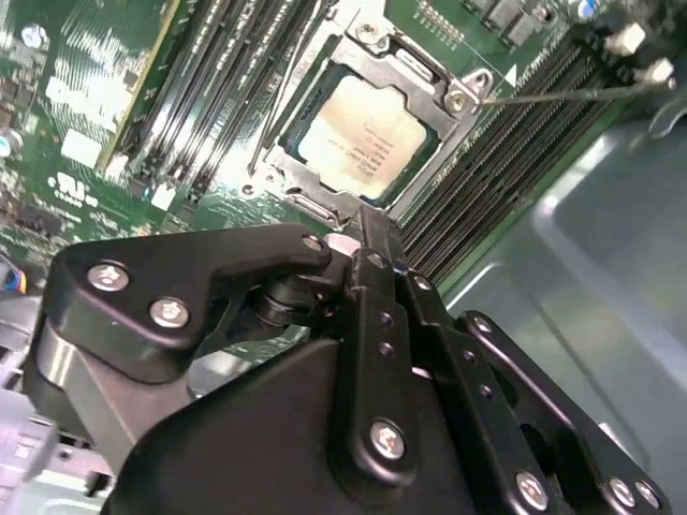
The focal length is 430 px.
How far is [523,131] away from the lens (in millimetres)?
187

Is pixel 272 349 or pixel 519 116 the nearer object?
pixel 519 116

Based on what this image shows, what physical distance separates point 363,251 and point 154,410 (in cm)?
7.3

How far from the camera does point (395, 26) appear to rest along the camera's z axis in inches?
6.32

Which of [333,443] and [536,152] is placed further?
[536,152]

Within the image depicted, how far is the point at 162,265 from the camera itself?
0.254 ft

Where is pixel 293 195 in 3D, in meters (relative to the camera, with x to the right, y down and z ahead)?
(-0.022, -0.027, 0.191)

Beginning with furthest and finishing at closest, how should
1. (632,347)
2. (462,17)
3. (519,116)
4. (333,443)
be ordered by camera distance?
(519,116) > (462,17) > (632,347) > (333,443)

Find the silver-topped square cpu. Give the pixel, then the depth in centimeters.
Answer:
(359, 134), 17.5 centimeters

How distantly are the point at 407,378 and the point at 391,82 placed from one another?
0.126 m

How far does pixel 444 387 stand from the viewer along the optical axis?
0.087 meters

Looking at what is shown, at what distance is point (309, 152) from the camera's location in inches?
7.02

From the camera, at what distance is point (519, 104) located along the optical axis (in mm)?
181

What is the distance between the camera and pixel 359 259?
118 mm

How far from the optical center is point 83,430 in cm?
7.4

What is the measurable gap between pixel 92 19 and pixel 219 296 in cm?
13.0

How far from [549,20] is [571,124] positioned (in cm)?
4.6

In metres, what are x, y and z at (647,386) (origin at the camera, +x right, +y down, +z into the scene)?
(0.096, 0.041, 0.132)
